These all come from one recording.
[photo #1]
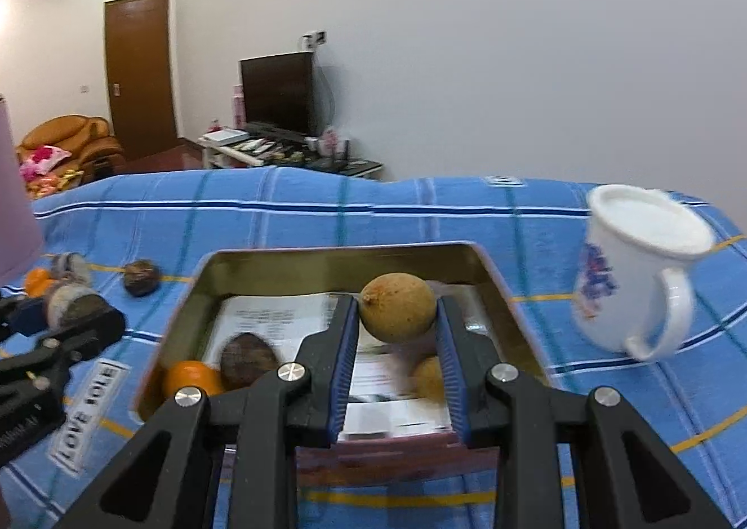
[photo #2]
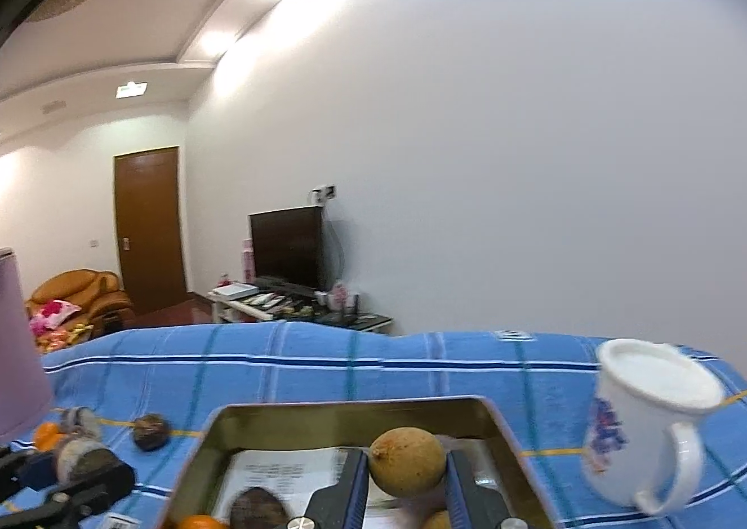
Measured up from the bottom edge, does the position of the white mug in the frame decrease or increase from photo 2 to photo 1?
increase
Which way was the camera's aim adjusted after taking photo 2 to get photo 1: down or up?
down
